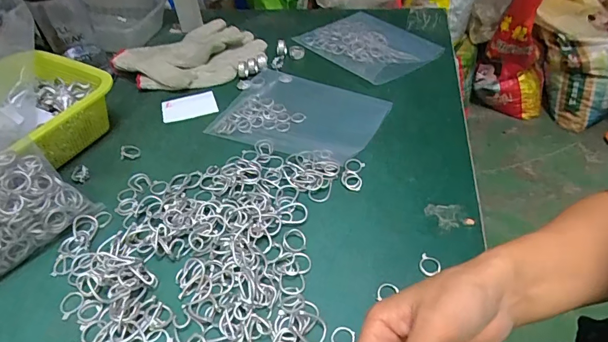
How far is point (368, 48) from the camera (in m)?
0.627
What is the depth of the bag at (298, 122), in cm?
52.8
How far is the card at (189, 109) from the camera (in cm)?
57.2
